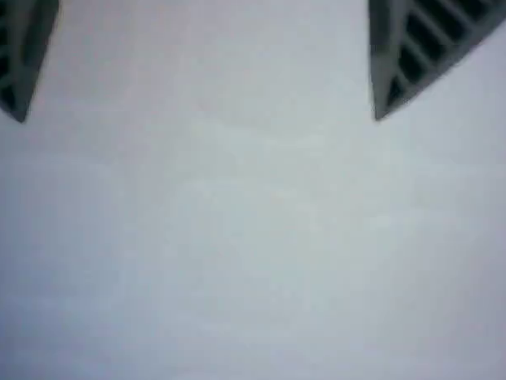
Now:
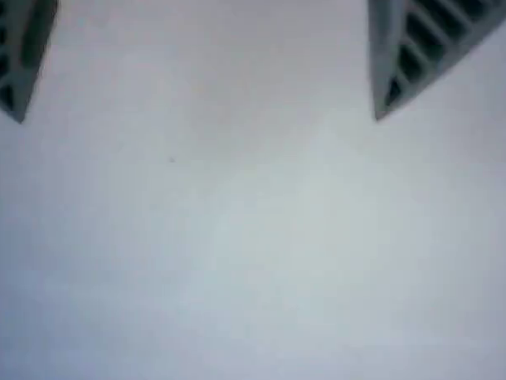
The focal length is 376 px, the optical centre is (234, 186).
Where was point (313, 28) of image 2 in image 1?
[255, 115]
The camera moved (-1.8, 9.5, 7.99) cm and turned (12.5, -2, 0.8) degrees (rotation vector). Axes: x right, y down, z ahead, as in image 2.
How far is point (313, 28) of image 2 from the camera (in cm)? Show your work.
Same point in image 1: (255, 115)
Lens distortion: small
Without the rotation = (255, 115) rotated by (-12.5, 2, -0.8) degrees = (267, 197)
Parallax in y = 197 - 28 = 169 px
Pixels from centre = 197 - 186 = 11 px
Depth = (focal length * move down - pixels from centre * move ahead) / parallax = (376 * 9.5 - 11 * 7.99) / 169 = (3572 - 87.89) / 169 = 3484.11 / 169 = 20.6 cm
